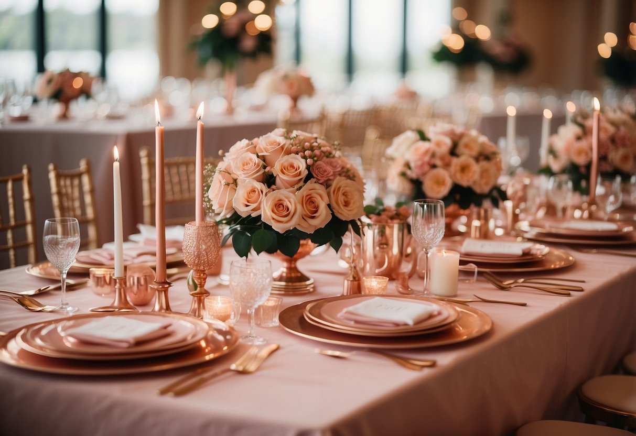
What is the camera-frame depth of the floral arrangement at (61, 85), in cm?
471.9
